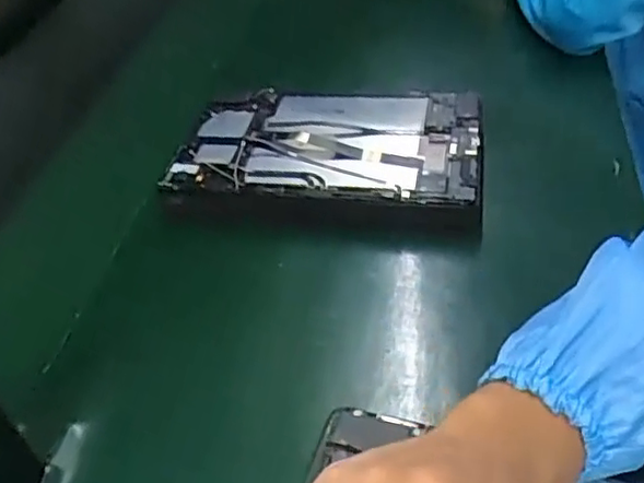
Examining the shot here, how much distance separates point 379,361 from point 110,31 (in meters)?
1.16

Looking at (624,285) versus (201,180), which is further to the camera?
(201,180)

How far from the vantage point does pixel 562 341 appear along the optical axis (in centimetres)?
30.7

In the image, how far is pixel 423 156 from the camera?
52.8cm

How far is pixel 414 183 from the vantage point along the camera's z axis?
0.50 metres

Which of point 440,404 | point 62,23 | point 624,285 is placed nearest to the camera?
point 624,285

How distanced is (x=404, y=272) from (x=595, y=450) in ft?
0.70

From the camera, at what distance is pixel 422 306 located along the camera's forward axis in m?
0.45

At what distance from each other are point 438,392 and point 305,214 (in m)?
0.17

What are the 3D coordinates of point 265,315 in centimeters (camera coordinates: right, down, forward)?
(-3.8, 5.0, 46.5)

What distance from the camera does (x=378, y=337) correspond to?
1.421 feet

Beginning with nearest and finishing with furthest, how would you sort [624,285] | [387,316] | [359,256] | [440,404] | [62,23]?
[624,285]
[440,404]
[387,316]
[359,256]
[62,23]

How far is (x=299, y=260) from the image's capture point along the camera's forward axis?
0.49 meters

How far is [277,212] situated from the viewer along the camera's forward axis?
0.52 meters

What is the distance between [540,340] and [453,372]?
0.10 metres

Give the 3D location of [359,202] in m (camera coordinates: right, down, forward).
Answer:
(0.027, -0.028, 0.500)

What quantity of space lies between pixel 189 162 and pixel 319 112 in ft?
0.39

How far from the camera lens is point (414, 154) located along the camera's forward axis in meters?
0.54

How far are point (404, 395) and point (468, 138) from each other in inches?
8.76

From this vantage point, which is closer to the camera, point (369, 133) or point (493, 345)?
point (493, 345)

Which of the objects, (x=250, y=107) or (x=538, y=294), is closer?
(x=538, y=294)

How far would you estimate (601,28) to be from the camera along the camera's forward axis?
63.0 cm

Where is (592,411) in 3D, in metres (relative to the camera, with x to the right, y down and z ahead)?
(0.112, 0.071, 0.283)
